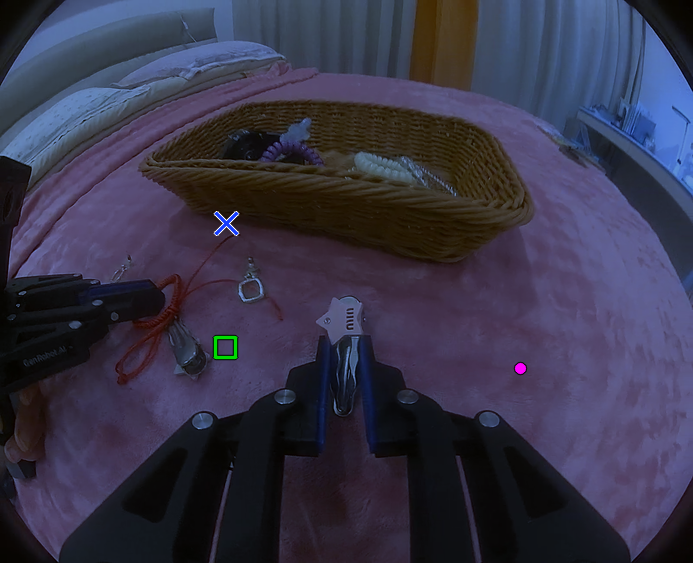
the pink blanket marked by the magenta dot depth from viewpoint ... 12 cm
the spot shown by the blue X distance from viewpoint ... 19 cm
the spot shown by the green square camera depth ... 12 cm
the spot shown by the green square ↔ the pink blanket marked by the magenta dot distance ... 16 cm
